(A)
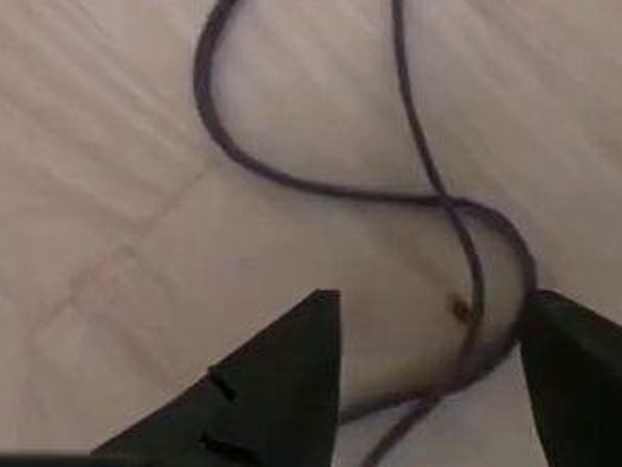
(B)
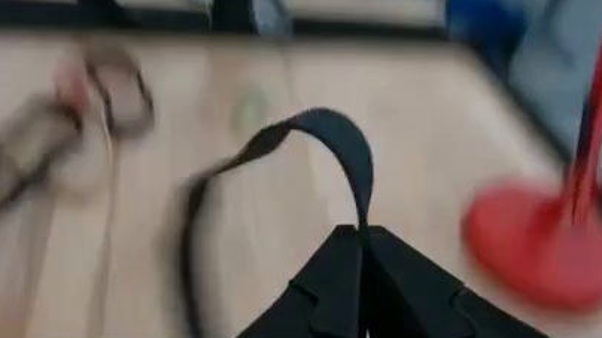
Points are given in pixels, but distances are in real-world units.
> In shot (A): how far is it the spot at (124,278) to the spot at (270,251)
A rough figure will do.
25 mm
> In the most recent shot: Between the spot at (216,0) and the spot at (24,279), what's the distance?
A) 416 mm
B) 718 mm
A
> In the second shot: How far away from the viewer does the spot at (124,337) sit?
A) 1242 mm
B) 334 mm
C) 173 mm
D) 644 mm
B
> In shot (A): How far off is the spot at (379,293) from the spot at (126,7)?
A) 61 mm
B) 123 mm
A
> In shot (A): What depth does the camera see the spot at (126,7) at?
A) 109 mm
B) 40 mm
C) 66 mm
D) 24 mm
A
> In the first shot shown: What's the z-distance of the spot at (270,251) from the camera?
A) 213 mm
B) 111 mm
B
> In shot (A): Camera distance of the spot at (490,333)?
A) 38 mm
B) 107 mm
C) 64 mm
B
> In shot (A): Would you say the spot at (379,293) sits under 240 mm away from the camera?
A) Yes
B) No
A
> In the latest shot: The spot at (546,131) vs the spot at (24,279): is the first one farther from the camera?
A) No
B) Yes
B
